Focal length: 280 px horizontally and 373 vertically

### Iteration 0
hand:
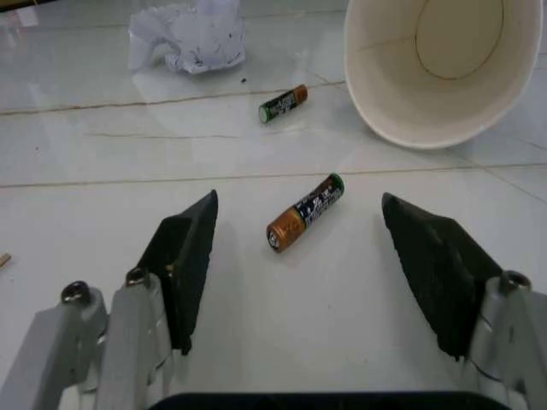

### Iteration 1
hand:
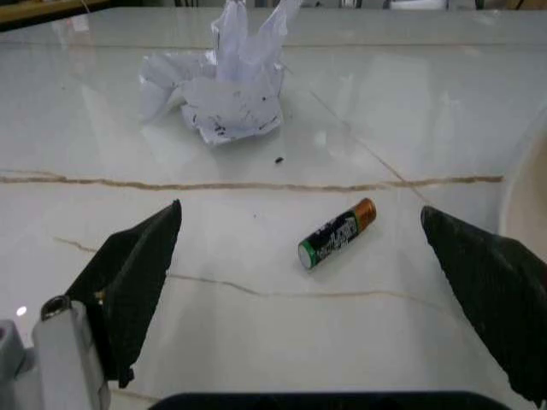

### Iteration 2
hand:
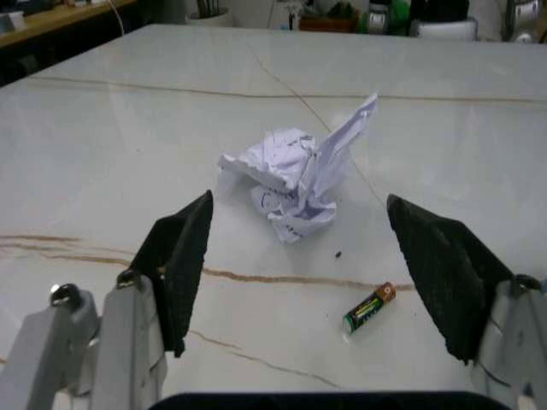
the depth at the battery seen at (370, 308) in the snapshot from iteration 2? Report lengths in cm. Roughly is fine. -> 20
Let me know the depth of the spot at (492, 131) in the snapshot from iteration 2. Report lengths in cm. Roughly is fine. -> 34
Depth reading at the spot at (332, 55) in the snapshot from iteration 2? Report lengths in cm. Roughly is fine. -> 57
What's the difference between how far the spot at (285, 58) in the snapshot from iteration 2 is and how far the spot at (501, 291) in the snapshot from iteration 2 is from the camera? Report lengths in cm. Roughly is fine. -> 51
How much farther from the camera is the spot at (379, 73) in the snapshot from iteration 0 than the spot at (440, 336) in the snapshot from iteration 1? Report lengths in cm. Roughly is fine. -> 9
